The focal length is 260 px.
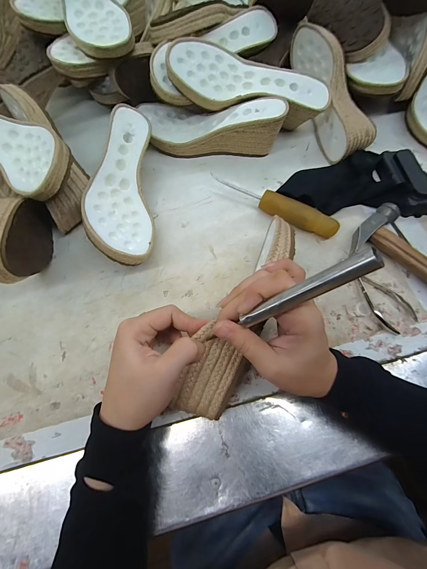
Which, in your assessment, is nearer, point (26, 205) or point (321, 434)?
point (321, 434)

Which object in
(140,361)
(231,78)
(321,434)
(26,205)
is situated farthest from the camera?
(231,78)

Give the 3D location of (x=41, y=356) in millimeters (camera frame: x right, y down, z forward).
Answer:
(-192, 80, 291)

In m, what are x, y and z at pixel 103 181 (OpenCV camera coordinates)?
(-0.137, -0.129, 0.327)

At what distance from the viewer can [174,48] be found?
34.5cm

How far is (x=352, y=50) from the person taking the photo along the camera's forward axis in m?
0.402

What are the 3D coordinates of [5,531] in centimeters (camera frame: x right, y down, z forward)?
(-19.5, 23.0, 24.4)

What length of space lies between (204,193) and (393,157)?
0.274 metres

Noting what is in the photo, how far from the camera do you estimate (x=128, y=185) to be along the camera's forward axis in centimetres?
34.3

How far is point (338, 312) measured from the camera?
30.2 centimetres

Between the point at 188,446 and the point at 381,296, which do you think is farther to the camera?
the point at 381,296

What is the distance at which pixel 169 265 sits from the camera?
33.2 centimetres

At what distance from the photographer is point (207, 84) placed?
1.207 ft

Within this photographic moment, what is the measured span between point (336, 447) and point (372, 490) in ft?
0.689

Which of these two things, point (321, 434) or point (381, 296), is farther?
point (381, 296)

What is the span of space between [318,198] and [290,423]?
0.267 metres

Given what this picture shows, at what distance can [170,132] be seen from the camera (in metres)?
0.399

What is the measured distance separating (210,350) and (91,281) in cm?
18.7

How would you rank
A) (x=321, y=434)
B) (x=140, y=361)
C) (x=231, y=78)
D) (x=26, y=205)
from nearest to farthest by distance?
(x=140, y=361) < (x=321, y=434) < (x=26, y=205) < (x=231, y=78)

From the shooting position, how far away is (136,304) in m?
0.310

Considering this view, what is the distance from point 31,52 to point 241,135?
351 mm

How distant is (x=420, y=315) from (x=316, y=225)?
0.157 meters

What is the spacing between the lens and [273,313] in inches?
7.12
